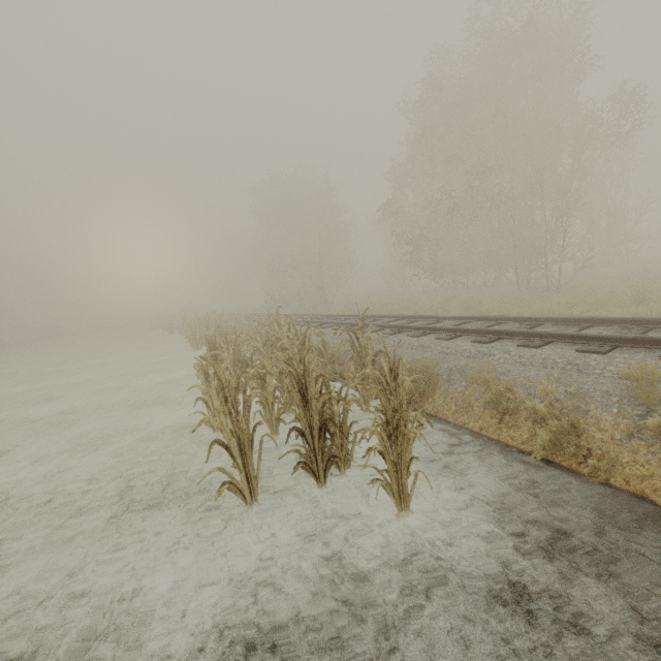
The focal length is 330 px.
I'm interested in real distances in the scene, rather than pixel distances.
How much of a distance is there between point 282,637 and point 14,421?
36.6 ft

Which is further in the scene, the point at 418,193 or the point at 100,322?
the point at 100,322

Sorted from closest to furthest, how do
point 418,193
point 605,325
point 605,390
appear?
point 605,390
point 605,325
point 418,193

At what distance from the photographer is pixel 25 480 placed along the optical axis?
226 inches

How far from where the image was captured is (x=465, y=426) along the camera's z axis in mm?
5012

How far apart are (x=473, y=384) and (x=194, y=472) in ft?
15.5

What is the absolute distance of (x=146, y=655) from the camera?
2557 millimetres

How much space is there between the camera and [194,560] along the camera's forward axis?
3.42m

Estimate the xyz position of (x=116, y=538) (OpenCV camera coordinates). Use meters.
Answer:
(-2.56, 2.49, 3.95)

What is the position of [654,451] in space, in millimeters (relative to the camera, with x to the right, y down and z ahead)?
(3318, 1244, 3387)

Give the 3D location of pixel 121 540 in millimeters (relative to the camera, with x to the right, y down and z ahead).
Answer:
(-2467, 2479, 3898)

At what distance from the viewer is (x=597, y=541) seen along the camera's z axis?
2.84m

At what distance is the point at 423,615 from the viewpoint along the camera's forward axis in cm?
252

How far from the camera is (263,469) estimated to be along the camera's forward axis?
198 inches

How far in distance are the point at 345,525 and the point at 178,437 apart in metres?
4.58

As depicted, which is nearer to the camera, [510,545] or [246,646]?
[246,646]

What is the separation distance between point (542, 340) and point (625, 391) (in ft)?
8.16

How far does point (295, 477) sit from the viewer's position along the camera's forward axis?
15.3 ft

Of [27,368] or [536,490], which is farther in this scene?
[27,368]

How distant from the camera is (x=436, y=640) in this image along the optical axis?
2.34 m

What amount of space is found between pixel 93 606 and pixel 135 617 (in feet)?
1.70

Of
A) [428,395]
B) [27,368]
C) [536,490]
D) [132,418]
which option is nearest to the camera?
[536,490]
